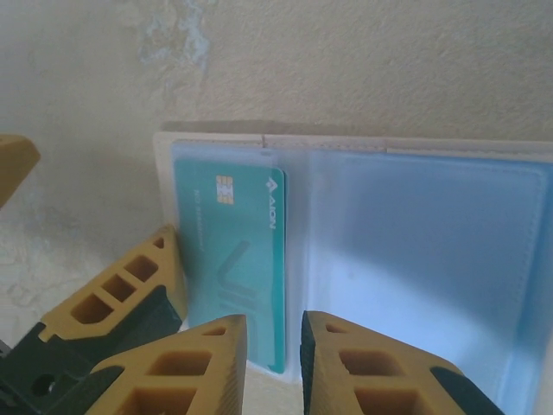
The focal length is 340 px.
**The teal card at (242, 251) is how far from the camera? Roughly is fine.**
139 millimetres

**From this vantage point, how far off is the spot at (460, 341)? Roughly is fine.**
110 millimetres

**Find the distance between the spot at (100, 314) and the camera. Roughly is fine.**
119 millimetres

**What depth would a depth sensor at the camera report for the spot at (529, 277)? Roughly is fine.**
97 millimetres

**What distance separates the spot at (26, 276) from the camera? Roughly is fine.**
259 millimetres

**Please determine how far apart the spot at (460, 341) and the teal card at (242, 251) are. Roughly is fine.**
84 millimetres

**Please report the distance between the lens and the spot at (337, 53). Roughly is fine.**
112 millimetres

